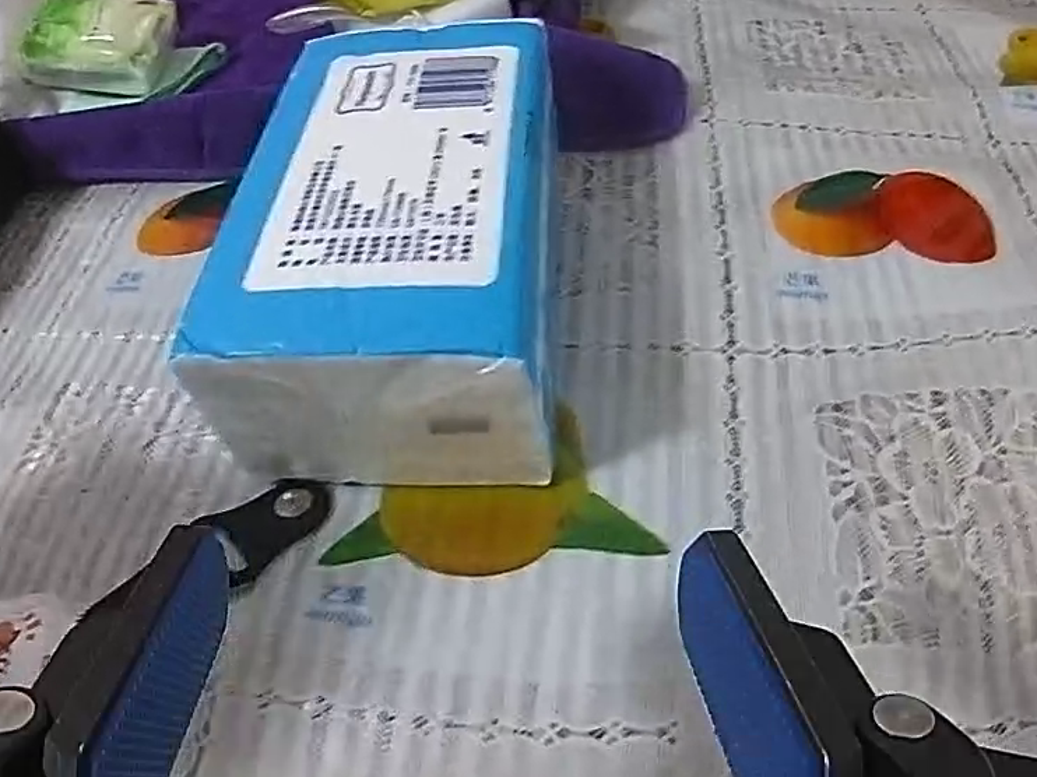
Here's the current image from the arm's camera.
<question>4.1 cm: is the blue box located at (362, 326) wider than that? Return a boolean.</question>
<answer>true</answer>
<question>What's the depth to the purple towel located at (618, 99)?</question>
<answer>32.0 cm</answer>
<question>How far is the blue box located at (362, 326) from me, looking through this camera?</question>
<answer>19.8 cm</answer>
